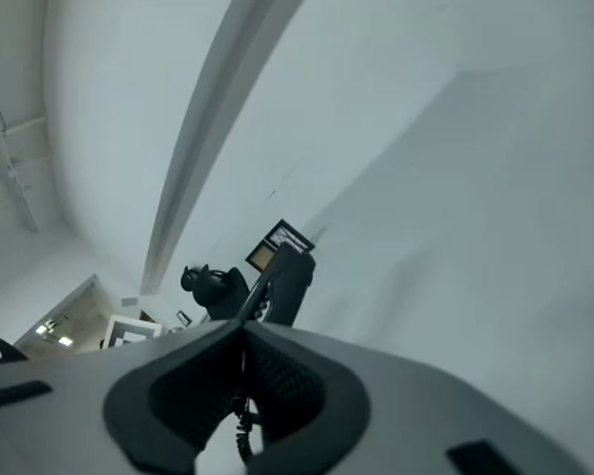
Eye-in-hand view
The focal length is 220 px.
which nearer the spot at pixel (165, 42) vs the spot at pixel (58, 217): the spot at pixel (165, 42)
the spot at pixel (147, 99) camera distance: 67.8 centimetres
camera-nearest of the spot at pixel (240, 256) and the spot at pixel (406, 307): the spot at pixel (406, 307)
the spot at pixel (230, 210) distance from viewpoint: 110.1 centimetres
